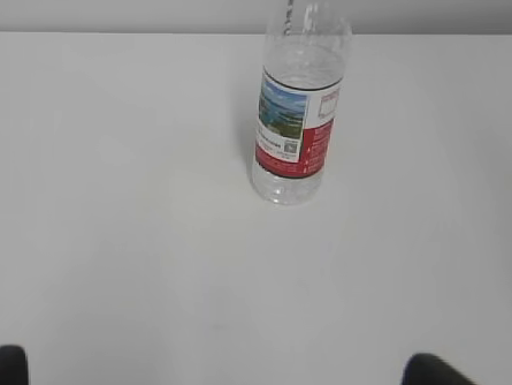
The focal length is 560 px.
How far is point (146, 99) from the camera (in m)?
0.613
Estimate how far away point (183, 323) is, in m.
0.411
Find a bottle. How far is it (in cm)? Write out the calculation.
Position in the image: (307, 37)
Edges: (262, 77), (339, 93)
Size in the image = sqrt((339 - 262)**2 + (93 - 77)**2) = 79 px
True size ~ 5.8 cm
Distance from the camera = focal length * true size / size in the image = 560 * 5.8 / 79 = 41.1 cm
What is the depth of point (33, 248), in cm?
46.0
